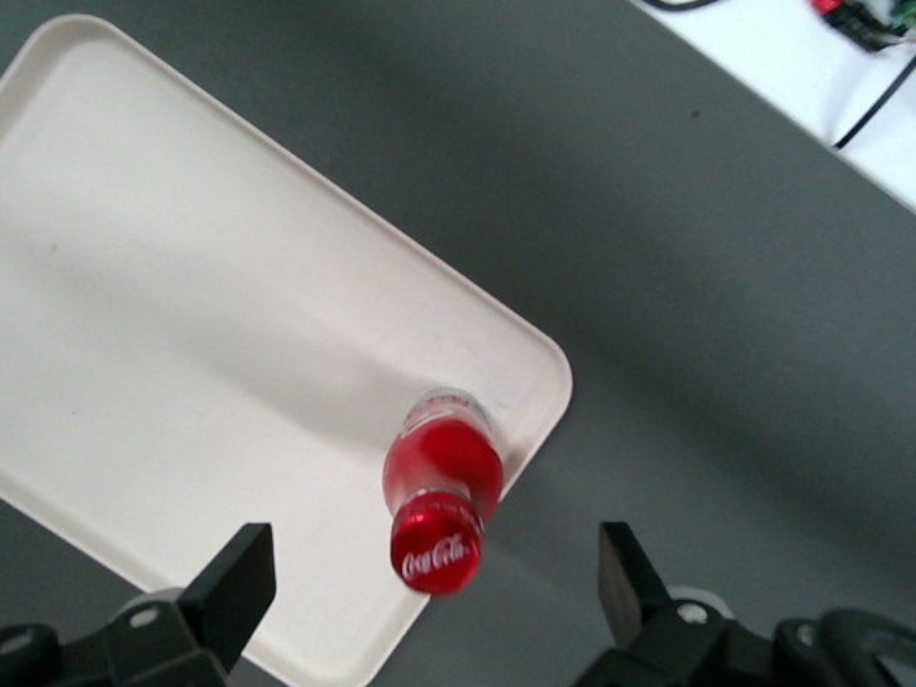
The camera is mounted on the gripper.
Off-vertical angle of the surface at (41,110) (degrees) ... 90
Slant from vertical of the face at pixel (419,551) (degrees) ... 83
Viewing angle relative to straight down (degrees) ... 4
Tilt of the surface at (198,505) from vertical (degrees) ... 90
